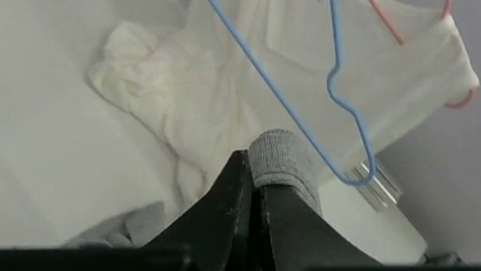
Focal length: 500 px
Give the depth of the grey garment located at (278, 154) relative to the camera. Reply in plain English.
In camera coordinates, the grey garment located at (278, 154) has a depth of 12.9 centimeters.
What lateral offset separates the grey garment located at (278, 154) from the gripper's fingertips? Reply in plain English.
Lining my fingers up with the grey garment located at (278, 154) takes a sideways move of 0.7 centimeters right.
